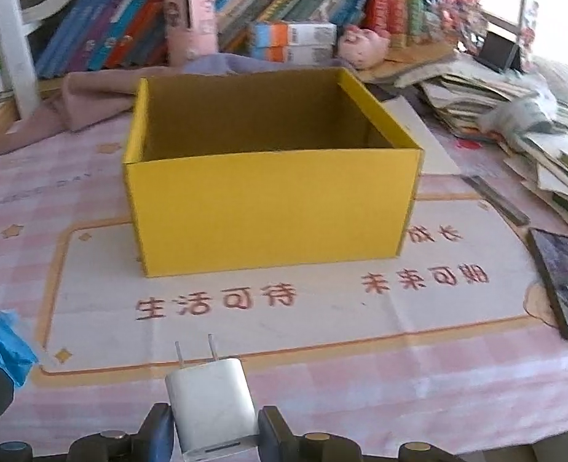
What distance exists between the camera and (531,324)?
388 mm

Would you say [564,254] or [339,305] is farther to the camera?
[564,254]

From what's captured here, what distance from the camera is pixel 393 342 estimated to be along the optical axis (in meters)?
0.363

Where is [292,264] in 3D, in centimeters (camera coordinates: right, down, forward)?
(0.8, 3.0, 42.6)

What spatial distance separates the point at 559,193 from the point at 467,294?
0.244 metres

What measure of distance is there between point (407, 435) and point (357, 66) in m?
0.627

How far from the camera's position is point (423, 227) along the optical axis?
49.1 centimetres

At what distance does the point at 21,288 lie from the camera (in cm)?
38.6

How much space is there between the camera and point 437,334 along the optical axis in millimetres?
373

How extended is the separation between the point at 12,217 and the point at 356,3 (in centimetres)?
71.5

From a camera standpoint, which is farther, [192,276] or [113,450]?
[192,276]

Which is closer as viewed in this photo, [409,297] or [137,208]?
[137,208]

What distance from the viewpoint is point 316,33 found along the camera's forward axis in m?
0.786

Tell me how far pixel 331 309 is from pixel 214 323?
3.94 inches

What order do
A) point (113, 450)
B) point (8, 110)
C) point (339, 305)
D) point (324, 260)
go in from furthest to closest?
1. point (8, 110)
2. point (324, 260)
3. point (339, 305)
4. point (113, 450)

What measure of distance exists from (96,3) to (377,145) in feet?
1.985

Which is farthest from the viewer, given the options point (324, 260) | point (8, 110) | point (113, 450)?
point (8, 110)

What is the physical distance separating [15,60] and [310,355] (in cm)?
70.8

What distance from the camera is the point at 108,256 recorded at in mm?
427

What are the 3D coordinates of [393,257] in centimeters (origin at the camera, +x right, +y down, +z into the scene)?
(10.9, 2.4, 44.6)

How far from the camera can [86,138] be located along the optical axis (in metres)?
0.643

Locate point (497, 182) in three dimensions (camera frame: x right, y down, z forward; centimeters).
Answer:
(29.7, -7.6, 59.0)

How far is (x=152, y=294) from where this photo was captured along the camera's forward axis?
0.388 meters
